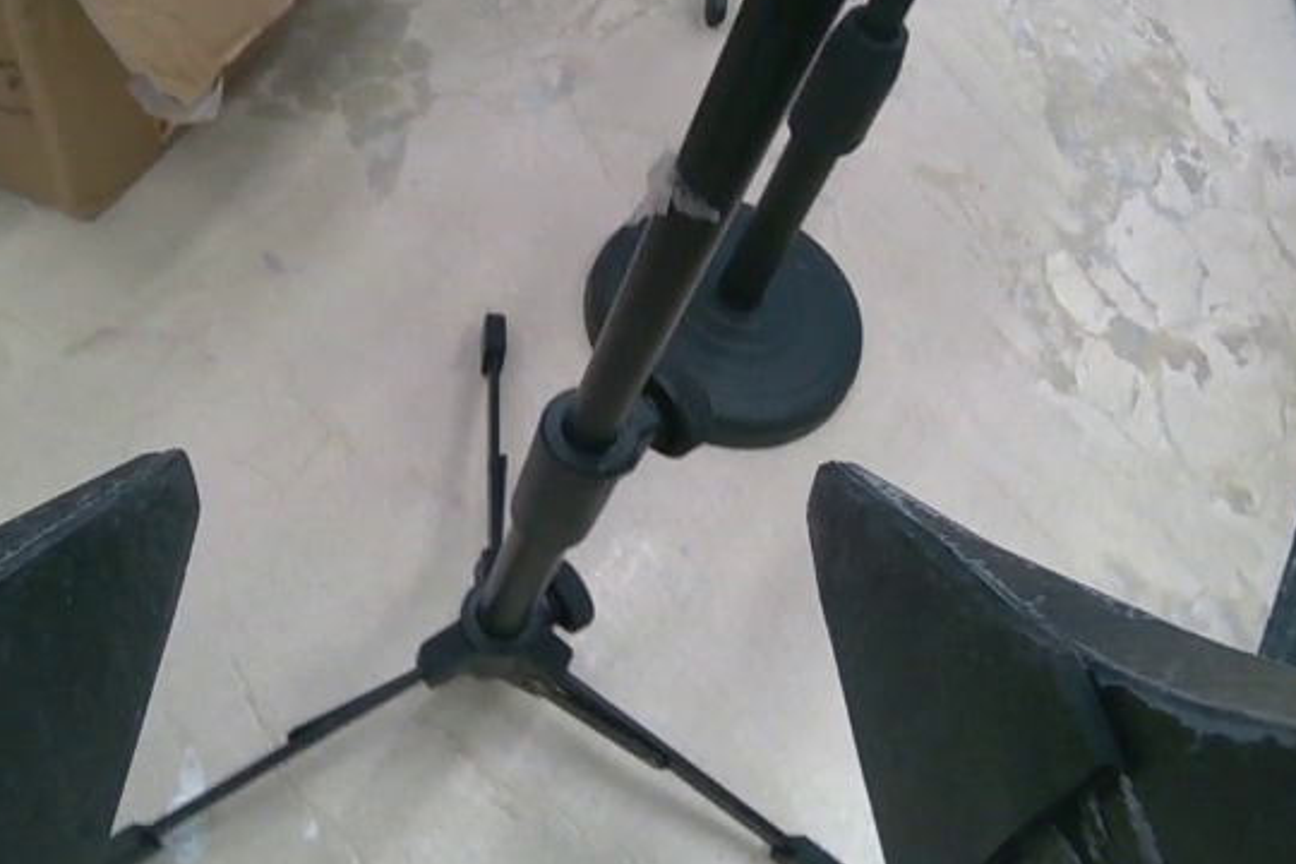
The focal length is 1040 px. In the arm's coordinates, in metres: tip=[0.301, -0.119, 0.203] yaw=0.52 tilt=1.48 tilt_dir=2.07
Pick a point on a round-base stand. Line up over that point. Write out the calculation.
Round-base stand: at (774, 356)
Going straight down, the gripper lands at: (433, 784)
Offset right in the image ≈ 0.118 m
Offset up in the image ≈ 0.151 m
Image right, in the arm's axes = (cos(yaw), sin(yaw)) = (cos(0.52), sin(0.52)) = (0.868, 0.497)
Image up, in the arm's axes = (-sin(yaw), cos(yaw)) = (-0.497, 0.868)
Move = offset right × image right + offset up × image up = 0.118 × (0.868, 0.497) + 0.151 × (-0.497, 0.868) = (0.027, 0.190) m
Goal = tip + move = (0.301, -0.119) + (0.027, 0.190) = (0.328, 0.071) m
Length of the move = √(0.027² + 0.190²) = 0.192 m
Lined up before moving (within 0.02 m)? 0.192 ≥ 0.02, so no
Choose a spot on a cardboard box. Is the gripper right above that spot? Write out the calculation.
Cardboard box: at (25, 32)
Going straight down, the gripper lands at: (433, 784)
Offset right in the image ≈ -0.142 m
Offset up in the image ≈ 0.187 m
Image right, in the arm's axes = (cos(yaw), sin(yaw)) = (cos(0.52), sin(0.52)) = (0.868, 0.497)
Image up, in the arm's axes = (-sin(yaw), cos(yaw)) = (-0.497, 0.868)
Move = offset right × image right + offset up × image up = -0.142 × (0.868, 0.497) + 0.187 × (-0.497, 0.868) = (-0.216, 0.092) m
Goal = tip + move = (0.301, -0.119) + (-0.216, 0.092) = (0.085, -0.027) m
Length of the move = √((-0.216)² + 0.092²) = 0.235 m
Lined up (within 0.02 m)? 0.235 ≥ 0.02, so no
